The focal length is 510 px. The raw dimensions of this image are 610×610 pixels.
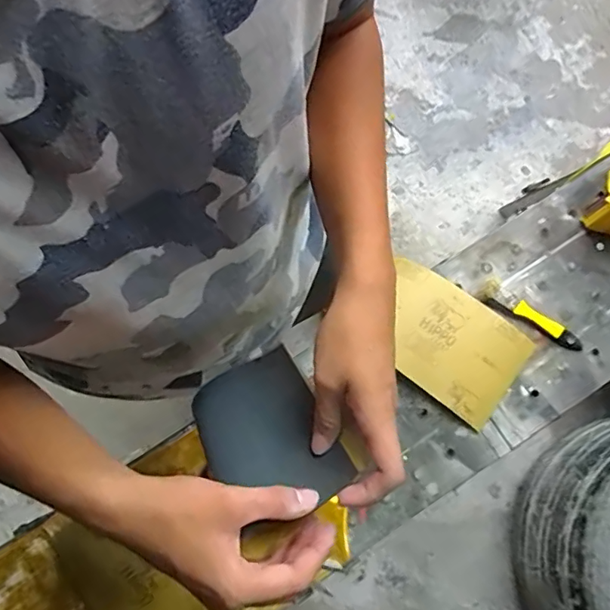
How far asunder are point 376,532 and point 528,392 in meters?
0.265

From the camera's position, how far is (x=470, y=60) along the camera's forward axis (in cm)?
148.8

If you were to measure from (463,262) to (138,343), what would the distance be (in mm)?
481

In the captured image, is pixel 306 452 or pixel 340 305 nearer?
pixel 340 305

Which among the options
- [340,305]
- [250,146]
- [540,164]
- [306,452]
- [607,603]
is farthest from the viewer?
[540,164]

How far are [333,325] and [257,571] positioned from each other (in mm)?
157

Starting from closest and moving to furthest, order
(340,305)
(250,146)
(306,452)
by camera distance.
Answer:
(250,146)
(340,305)
(306,452)

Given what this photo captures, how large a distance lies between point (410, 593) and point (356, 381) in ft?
3.740

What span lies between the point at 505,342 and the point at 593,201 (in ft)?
0.843

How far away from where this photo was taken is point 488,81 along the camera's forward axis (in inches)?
57.88

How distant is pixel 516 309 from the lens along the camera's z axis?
67.2 centimetres

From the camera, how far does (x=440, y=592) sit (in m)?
1.235

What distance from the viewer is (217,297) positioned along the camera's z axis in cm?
36.0

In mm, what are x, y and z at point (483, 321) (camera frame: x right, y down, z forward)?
(235, 21, 667)

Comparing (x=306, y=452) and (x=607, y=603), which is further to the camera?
(x=607, y=603)

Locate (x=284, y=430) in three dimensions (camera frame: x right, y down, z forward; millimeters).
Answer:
(-16, 96, 389)

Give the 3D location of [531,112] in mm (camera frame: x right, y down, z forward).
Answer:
(662, -562, 1485)

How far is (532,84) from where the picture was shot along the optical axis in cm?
149.3

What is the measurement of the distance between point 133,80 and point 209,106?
0.036 m

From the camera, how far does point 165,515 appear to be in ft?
0.971

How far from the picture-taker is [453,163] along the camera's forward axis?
143.6 centimetres

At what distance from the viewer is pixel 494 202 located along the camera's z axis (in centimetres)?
141.8

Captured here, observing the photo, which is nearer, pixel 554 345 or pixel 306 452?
pixel 306 452
